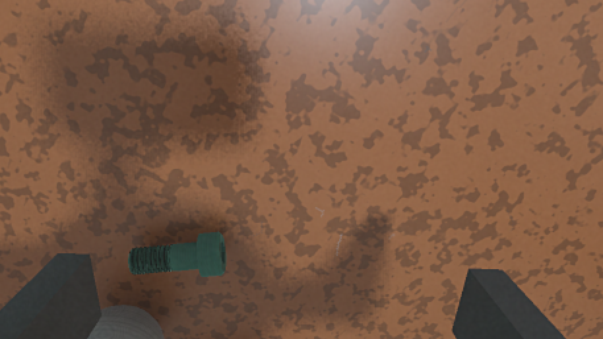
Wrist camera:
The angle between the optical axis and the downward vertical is 24 degrees.
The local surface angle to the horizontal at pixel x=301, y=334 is 0 degrees.
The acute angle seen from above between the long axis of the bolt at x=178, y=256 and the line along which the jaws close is 7 degrees.
